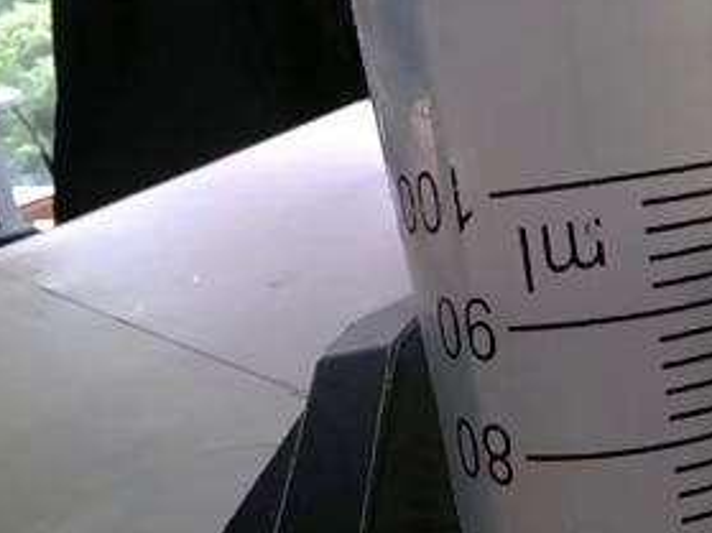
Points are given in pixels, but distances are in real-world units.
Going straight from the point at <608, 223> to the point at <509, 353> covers 1.3 centimetres.
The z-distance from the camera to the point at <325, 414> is 7.9 centimetres.
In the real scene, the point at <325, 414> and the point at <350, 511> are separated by 1.2 centimetres, point to point.
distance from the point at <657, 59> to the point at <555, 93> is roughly 0.8 centimetres
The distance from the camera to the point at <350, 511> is 6.9 centimetres.
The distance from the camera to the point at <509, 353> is 7.9 centimetres.
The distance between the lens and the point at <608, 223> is 7.5 centimetres.
